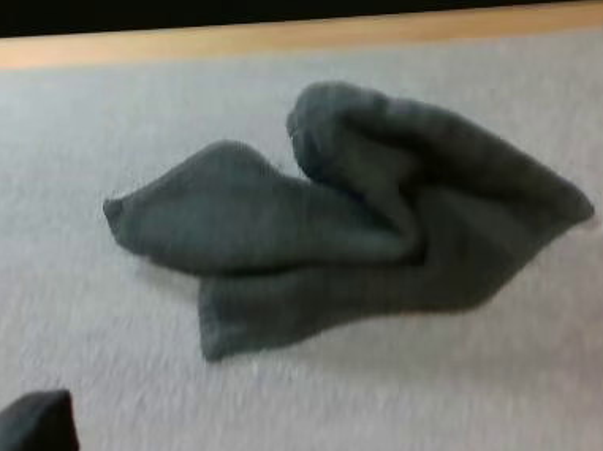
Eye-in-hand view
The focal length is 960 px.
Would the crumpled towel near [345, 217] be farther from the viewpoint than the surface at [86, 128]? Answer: no
